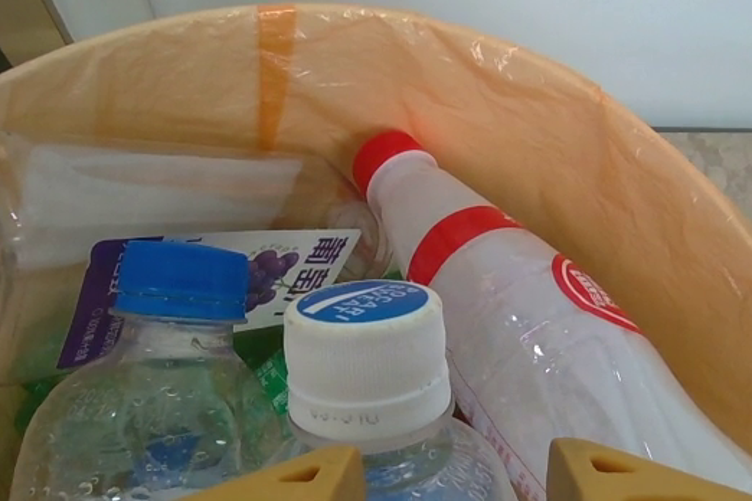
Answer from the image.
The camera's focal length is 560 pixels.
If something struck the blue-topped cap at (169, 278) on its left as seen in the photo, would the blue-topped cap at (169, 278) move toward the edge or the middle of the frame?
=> the middle
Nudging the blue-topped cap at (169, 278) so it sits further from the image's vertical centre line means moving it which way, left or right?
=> left
